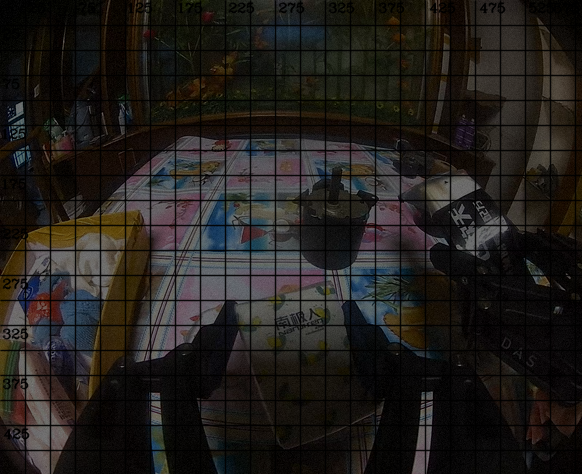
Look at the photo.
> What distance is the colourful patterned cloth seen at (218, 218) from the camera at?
It's about 263mm away.
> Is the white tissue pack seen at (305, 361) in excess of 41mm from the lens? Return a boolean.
True
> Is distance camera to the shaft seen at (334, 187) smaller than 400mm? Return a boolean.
True
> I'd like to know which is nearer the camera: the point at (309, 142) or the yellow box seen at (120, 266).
The yellow box seen at (120, 266) is nearer.
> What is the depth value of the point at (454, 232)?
That's 118mm.
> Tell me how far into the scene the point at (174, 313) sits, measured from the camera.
The camera is 162mm from the point at (174, 313).
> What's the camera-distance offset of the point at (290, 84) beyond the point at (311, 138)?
My estimate is 459mm.
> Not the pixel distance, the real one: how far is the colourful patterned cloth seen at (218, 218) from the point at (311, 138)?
approx 432mm
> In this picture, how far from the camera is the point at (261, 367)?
Depth: 85mm.
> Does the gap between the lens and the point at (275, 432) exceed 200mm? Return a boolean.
False
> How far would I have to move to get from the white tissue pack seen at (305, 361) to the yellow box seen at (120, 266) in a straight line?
The distance is about 156mm.
